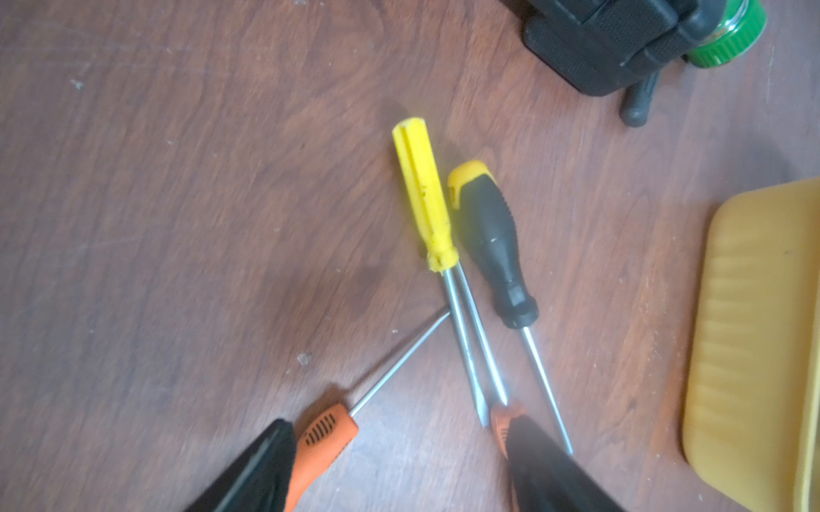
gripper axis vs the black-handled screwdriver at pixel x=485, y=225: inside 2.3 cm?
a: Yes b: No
b: No
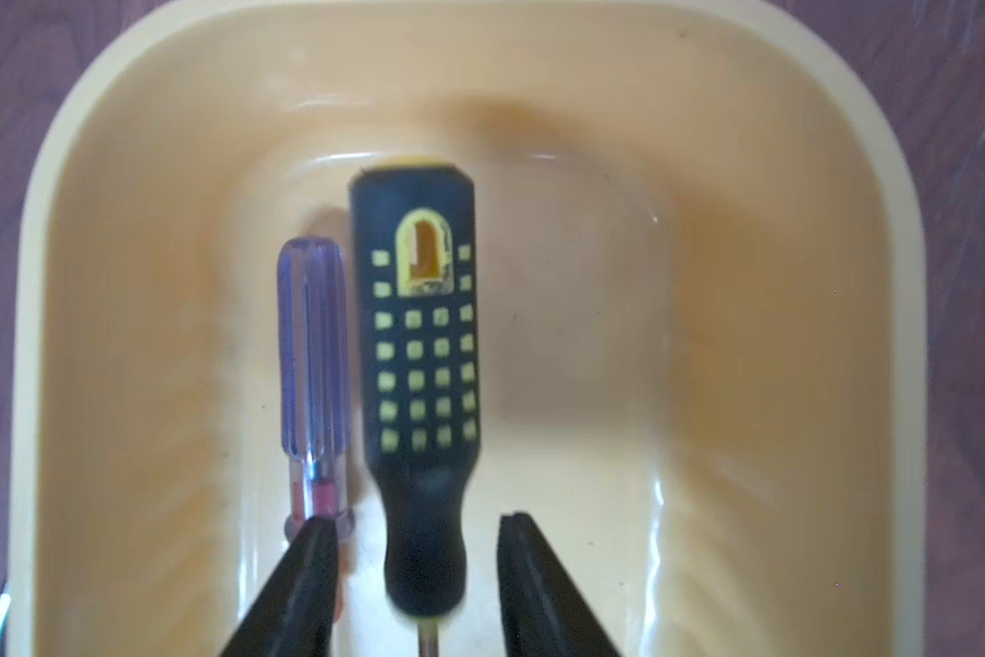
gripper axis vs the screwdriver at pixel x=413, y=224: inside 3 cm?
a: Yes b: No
b: No
